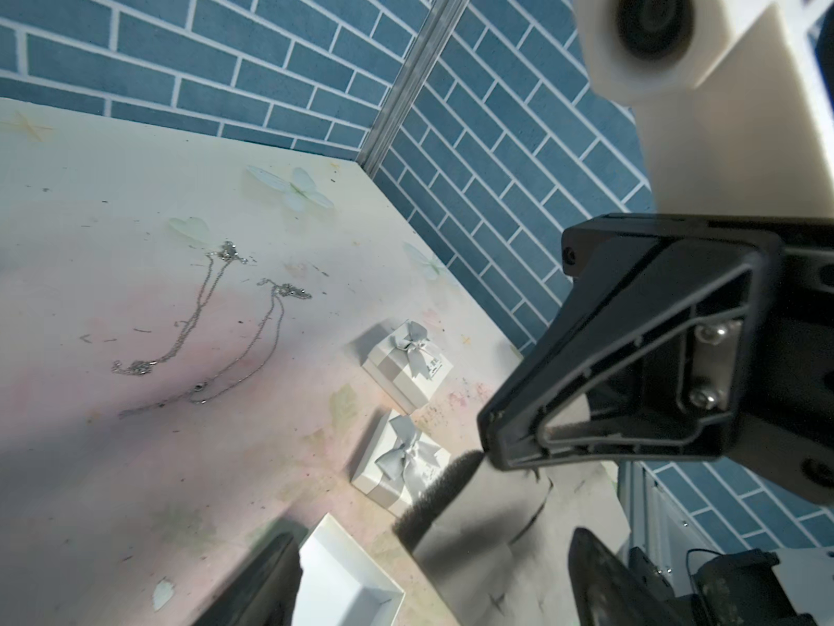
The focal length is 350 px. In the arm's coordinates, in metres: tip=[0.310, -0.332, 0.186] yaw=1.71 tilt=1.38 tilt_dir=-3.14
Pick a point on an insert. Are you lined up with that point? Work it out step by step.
Insert: at (485, 521)
Spot straight below the gripper: (433, 534)
Error right in the picture ≈ 0.011 m
Error up in the picture ≈ 0.002 m
Picture right, in the arm's axes = (cos(yaw), sin(yaw)) = (cos(1.71), sin(1.71)) = (-0.139, 0.990)
Picture up, in the arm's axes = (-sin(yaw), cos(yaw)) = (-0.990, -0.139)
Move = error right × picture right + error up × picture up = 0.011 × (-0.139, 0.990) + 0.002 × (-0.990, -0.139) = (-0.004, 0.011) m
Target = tip + move = (0.310, -0.332) + (-0.004, 0.011) = (0.306, -0.321) m
Distance to move = √((-0.004)² + 0.011²) = 0.012 m
Lined up (within 0.02 m)? 0.012 < 0.02, so yes
